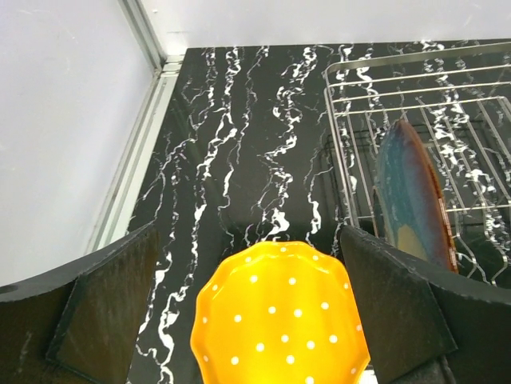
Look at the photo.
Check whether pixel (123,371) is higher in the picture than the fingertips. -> Nope.
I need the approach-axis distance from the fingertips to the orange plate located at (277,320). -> 0.039 meters forward.
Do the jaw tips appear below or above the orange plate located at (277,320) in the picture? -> Above.
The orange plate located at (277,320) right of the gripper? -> Yep.
